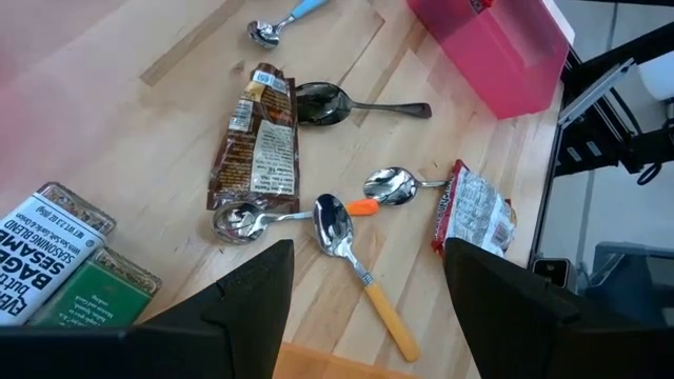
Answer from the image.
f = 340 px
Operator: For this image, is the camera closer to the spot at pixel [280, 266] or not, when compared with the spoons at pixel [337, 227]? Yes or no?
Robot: Yes
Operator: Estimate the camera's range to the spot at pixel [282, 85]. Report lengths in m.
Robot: It's 0.290 m away.
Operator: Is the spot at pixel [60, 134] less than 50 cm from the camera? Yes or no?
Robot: Yes
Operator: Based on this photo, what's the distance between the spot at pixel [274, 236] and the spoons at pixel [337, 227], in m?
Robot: About 0.056 m, straight-line.
